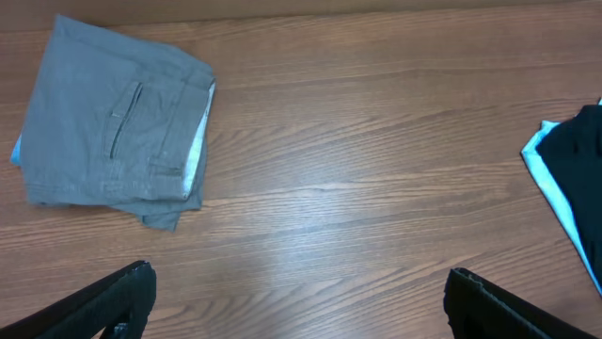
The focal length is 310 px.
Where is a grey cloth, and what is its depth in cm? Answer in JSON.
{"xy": [114, 145], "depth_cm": 45.1}
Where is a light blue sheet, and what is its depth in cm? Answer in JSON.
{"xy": [536, 165], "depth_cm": 60.5}
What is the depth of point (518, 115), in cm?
64.0
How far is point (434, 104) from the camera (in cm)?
62.6
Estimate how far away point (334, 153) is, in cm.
57.2
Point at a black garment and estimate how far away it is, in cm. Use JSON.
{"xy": [569, 149], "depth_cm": 61.8}
